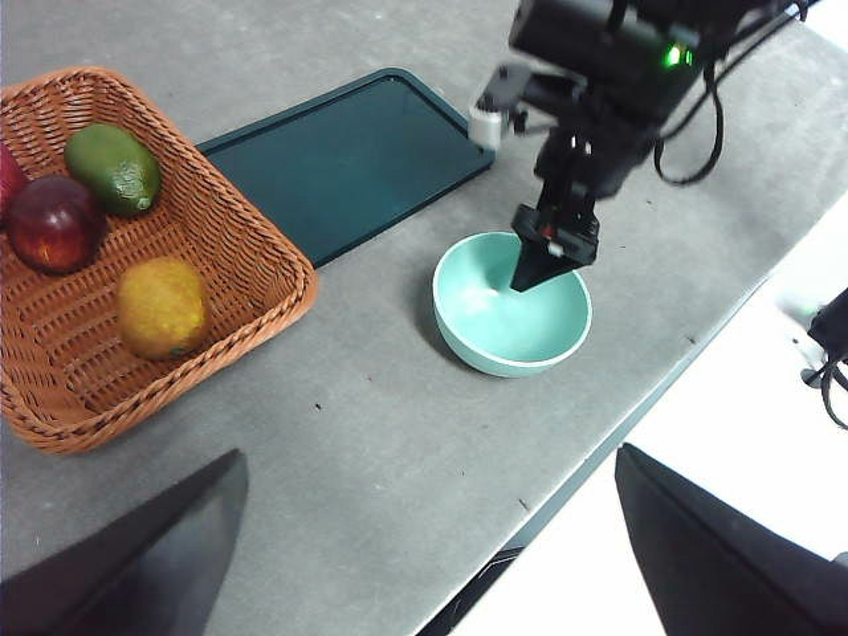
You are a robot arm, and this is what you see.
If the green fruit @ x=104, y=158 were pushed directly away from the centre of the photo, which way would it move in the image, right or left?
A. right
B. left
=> B
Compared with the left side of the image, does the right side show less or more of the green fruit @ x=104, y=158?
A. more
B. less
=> B
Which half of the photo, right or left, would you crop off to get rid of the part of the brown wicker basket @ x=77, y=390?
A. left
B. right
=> A
